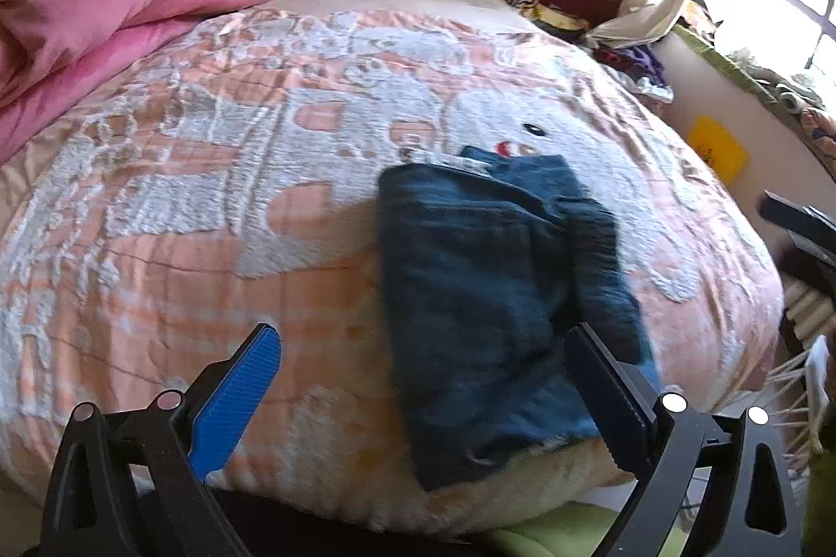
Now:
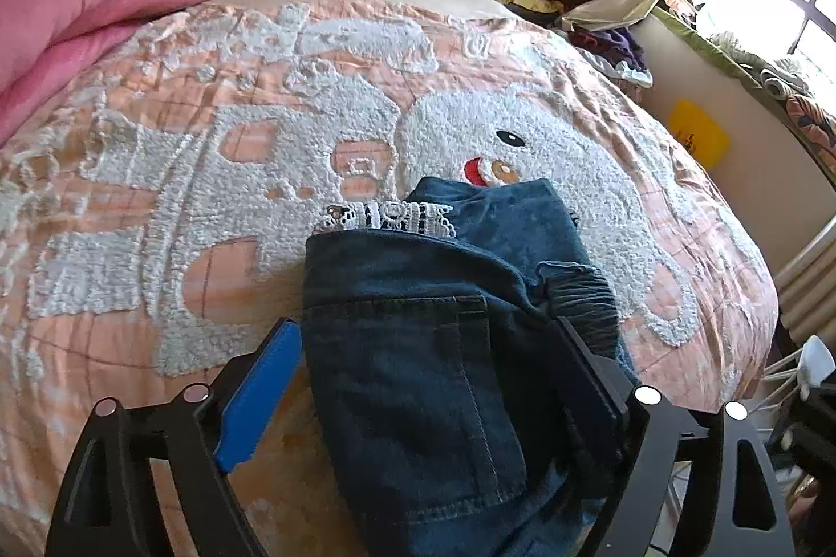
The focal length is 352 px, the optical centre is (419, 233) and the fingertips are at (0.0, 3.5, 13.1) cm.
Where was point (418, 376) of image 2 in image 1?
[468, 267]
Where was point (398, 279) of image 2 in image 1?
[454, 196]
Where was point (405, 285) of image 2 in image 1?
[460, 200]
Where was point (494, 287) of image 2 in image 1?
[527, 207]
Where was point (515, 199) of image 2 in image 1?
[536, 166]
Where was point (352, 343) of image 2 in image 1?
[417, 238]
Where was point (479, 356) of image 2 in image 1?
[518, 253]
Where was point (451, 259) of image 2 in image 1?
[493, 188]
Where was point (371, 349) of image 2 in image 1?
[433, 242]
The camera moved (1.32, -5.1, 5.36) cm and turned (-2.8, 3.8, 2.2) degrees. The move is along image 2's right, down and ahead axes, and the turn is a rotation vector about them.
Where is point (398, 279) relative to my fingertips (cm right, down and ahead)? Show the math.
Match in image 1: (454, 196)
Lens distortion: small
Without the rotation = (454, 196) rotated by (2.8, -3.8, -2.2) degrees = (429, 178)
Disparity in y = 178 - 279 = -101 px
Pixels from centre = 178 - 233 = -55 px
Depth = (focal length * move down - pixels from centre * move ahead) / disparity = (352 * (-5.1) - (-55) * 5.36) / (-101) = (-1795.2 - (-294.8)) / (-101) = -1500.4 / (-101) = 14.9 cm
Right of the camera = (x - centre x) * depth / focal length = (398 - 419) * 14.9 / 352 = -0.9 cm
Down from the camera = (y - centre y) * depth / focal length = (279 - 233) * 14.9 / 352 = 1.9 cm
From the fingertips = (right, down, depth) - fingertips = (-0.9, 1.9, 14.9) - (0.0, 3.5, 13.1) = (-0.9, -1.6, 1.8) cm
Between the fingers? no
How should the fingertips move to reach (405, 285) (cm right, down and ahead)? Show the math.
Match in image 1: (460, 200)
Lens distortion: small
Without the rotation = (460, 200) rotated by (2.8, -3.8, -2.2) degrees = (435, 182)
Disparity in y = 182 - 285 = -103 px
Pixels from centre = 182 - 233 = -51 px
Depth = (focal length * move down - pixels from centre * move ahead) / disparity = (352 * (-5.1) - (-51) * 5.36) / (-103) = (-1795.2 - (-273.36)) / (-103) = -1521.84 / (-103) = 14.8 cm
Right of the camera = (x - centre x) * depth / focal length = (405 - 419) * 14.8 / 352 = -0.6 cm
Down from the camera = (y - centre y) * depth / focal length = (285 - 233) * 14.8 / 352 = 2.2 cm
From the fingertips = (right, down, depth) - fingertips = (-0.6, 2.2, 14.8) - (0.0, 3.5, 13.1) = (-0.6, -1.3, 1.7) cm
Between the fingers? no
